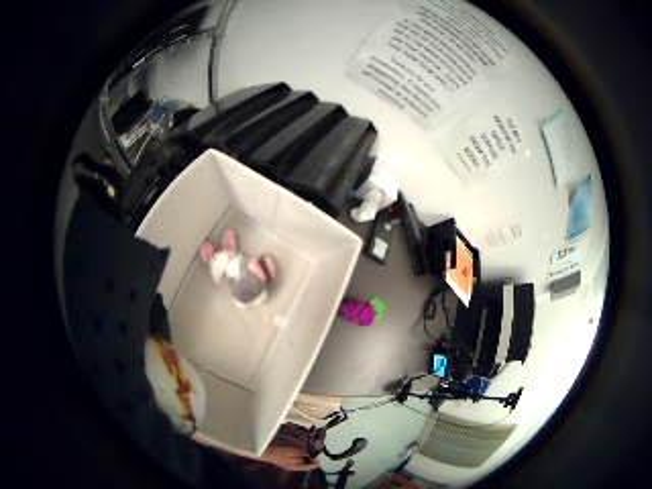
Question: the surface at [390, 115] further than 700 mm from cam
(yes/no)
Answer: No

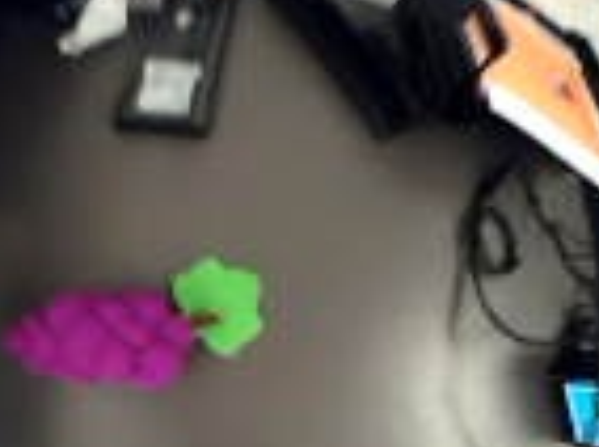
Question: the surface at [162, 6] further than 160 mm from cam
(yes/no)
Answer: Yes

